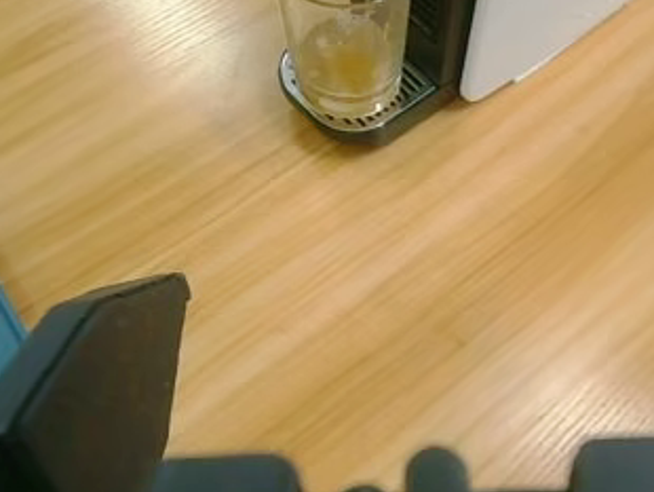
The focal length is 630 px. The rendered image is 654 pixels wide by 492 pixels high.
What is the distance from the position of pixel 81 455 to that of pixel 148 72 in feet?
1.29

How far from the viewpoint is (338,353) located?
34.5 centimetres

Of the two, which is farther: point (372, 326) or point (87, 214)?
point (87, 214)

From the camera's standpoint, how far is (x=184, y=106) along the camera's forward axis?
43.1 centimetres

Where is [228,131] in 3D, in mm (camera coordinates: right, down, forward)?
(-60, -71, 421)

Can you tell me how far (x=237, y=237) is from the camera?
38.3 centimetres

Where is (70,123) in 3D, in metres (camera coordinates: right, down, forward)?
(-0.156, -0.073, 0.426)

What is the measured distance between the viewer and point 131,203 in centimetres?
39.7

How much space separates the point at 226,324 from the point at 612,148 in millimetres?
273

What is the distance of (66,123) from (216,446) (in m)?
0.23

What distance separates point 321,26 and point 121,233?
0.16m

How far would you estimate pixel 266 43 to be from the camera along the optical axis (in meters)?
0.46

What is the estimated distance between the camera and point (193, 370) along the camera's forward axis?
34.5 centimetres

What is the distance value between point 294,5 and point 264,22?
13.9 centimetres

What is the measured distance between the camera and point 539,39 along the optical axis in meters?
0.41

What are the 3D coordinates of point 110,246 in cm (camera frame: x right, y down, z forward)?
(-12.2, 0.1, 38.3)

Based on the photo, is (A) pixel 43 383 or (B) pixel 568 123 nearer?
(A) pixel 43 383

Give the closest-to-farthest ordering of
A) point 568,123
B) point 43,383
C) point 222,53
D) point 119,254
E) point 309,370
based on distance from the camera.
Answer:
point 43,383 < point 309,370 < point 119,254 < point 568,123 < point 222,53

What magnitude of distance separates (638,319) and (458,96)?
190mm

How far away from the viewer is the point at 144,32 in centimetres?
46.2

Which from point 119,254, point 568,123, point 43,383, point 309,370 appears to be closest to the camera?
point 43,383

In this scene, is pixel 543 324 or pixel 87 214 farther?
pixel 87 214

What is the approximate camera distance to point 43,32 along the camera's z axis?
0.46m
